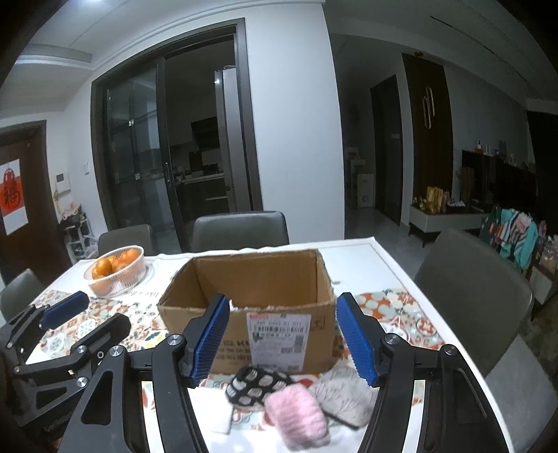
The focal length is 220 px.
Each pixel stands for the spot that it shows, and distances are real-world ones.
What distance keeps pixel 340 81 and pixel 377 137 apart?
3.805ft

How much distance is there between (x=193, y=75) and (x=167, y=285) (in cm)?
306.2

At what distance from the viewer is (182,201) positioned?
3.397m

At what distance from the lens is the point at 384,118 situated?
100.05 inches

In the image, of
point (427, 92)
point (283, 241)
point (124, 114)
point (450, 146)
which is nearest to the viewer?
point (283, 241)

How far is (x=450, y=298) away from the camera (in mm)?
375

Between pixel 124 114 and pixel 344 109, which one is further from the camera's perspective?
pixel 344 109

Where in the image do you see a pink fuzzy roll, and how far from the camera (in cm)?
(299, 411), 17.8 cm

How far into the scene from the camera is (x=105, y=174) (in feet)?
4.706

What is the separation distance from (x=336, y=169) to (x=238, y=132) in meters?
0.758

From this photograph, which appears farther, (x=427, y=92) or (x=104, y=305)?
(x=427, y=92)

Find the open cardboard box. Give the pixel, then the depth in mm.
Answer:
(258, 299), 393 mm

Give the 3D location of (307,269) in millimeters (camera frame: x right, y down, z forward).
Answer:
(44, 50, 367)

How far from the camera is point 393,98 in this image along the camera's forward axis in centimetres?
211.0

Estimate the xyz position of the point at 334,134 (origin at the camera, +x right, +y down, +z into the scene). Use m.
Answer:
(0.350, -0.710, 1.293)

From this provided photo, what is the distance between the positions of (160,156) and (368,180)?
303.4 cm

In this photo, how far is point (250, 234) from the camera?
2.475 feet

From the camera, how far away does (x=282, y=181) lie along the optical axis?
4.691 ft

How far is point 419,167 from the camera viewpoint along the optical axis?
2.010m
